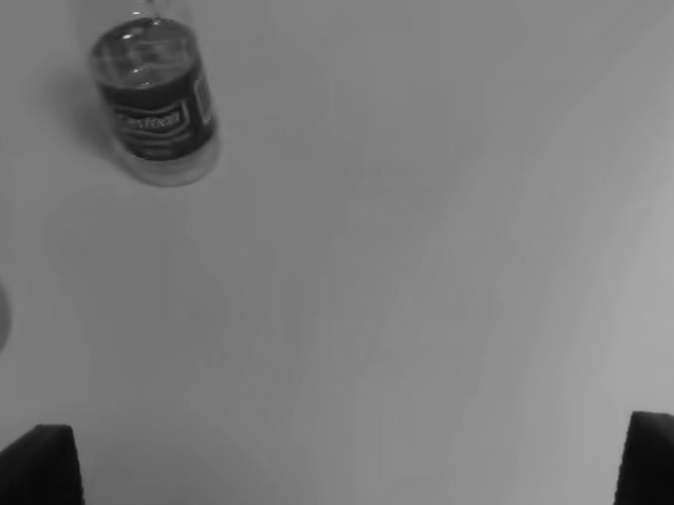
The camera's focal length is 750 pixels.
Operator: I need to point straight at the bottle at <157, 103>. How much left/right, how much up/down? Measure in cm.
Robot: 9.0 cm to the left, 2.3 cm up.
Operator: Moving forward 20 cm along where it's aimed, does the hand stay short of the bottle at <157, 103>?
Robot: Yep.
